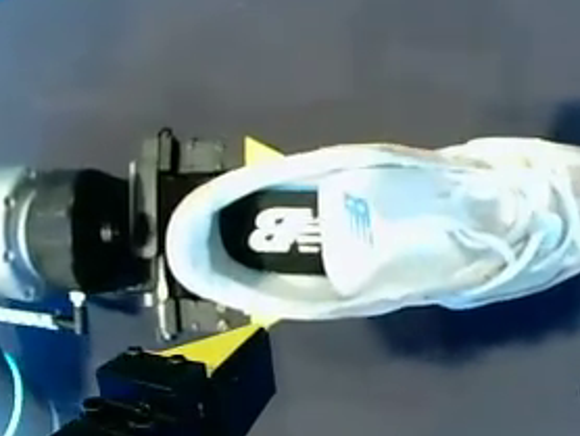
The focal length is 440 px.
please estimate depth for the spot at pixel 533,51
Answer in millimetres. Leave out the unit.
Answer:
273
please estimate depth for the shoe at 401,230
Answer in millimetres. Leave out the unit.
Answer:
211
please estimate depth for the spot at pixel 560,17
Answer in millimetres. Leave out the unit.
Answer:
266
please estimate depth for the spot at pixel 236,124
Answer in millimetres. Leave out the unit.
Answer:
325
please estimate depth for the spot at pixel 174,88
Answer in millimetres. Leave out the unit.
Answer:
336
please estimate depth for the spot at pixel 510,374
Answer in millimetres. Leave out the unit.
Answer:
288
Now find how far the spot at pixel 243,40 is from the shoe at 401,230. Answer in millimetres. Leave out the unit.
Answer:
203
If I'm looking through this camera, how far away is the spot at pixel 243,40, in millimetres? Leave out the unit.
Answer:
322
